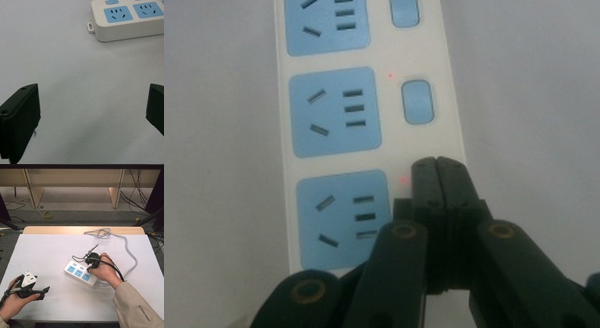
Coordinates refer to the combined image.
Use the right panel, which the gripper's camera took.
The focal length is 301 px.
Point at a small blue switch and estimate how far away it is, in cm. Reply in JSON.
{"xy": [418, 101], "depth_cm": 11.9}
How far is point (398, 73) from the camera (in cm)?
12.0
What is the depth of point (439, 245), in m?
0.079
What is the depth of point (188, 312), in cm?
13.3
